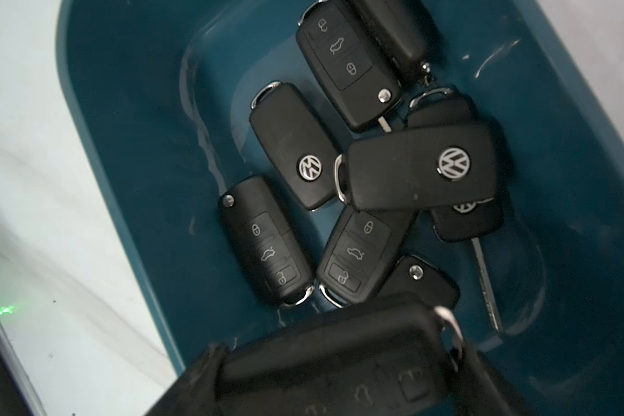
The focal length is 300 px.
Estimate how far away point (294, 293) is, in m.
0.153
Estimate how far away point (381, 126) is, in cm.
15.3
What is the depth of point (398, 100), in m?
0.147
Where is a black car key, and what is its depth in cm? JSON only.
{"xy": [272, 260], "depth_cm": 15.4}
